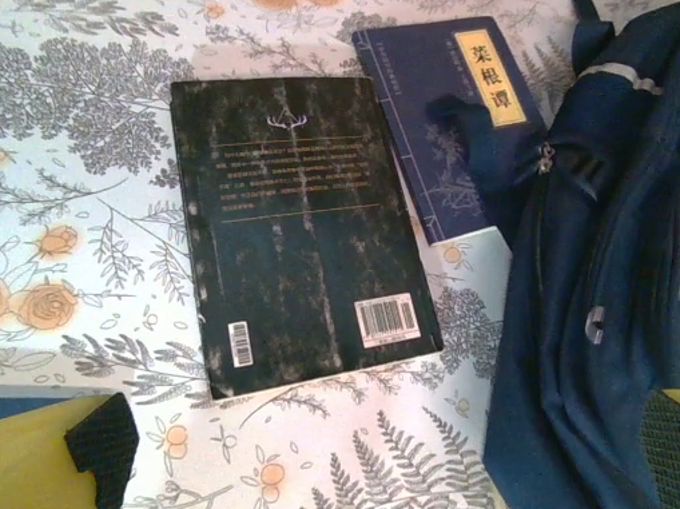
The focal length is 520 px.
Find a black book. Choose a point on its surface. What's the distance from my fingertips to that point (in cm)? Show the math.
Where the fingertips would meet: pixel (387, 417), depth ~ 9.4 cm
Black book: pixel (311, 289), depth ~ 32.2 cm
Ahead = object depth - fingertip depth = 32.2 - 9.4 = 22.8 cm
Right of the fingertips ~ -4.2 cm
Down from the fingertips ~ 0.4 cm
Total distance = sqrt(ahead**2 + right**2 + down**2) = sqrt(22.8**2 + (-4.2)**2 + 0.4**2) = 23.2 cm
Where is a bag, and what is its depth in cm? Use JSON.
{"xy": [653, 238], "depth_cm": 27.5}
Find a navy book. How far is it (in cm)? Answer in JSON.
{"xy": [418, 64], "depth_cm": 41.6}
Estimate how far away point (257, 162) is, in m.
0.342
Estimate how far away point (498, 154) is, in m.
0.398
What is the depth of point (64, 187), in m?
0.321
